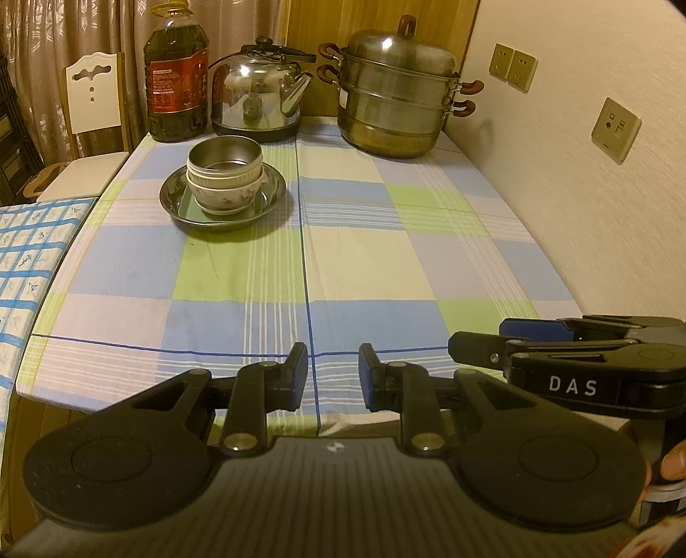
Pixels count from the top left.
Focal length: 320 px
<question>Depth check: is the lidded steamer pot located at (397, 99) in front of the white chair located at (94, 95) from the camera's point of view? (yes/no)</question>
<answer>yes</answer>
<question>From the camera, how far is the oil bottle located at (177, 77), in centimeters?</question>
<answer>about 54.5 cm</answer>
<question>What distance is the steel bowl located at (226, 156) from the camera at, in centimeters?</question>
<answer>about 48.4 cm</answer>
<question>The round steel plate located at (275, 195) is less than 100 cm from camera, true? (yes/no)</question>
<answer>yes</answer>
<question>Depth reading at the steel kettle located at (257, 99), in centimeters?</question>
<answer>about 62.7 cm</answer>
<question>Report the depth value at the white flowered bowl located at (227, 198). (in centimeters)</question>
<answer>about 44.2 cm</answer>
